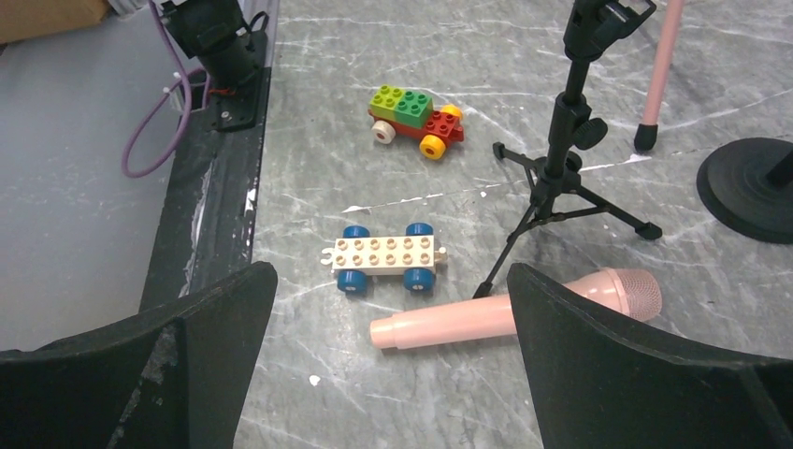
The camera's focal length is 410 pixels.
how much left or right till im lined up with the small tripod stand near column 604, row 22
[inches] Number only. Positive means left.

-4.0

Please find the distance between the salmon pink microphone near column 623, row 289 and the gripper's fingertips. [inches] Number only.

9.4

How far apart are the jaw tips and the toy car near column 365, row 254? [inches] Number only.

9.3

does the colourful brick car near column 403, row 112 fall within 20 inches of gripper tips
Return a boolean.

true

